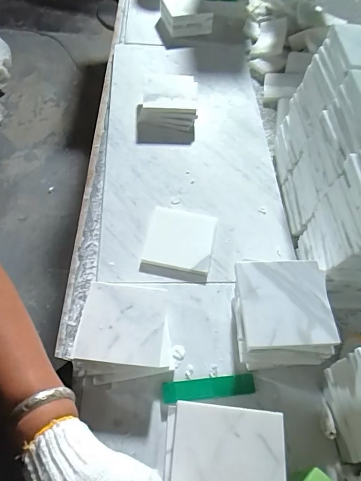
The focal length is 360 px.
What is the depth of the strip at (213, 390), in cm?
45.1
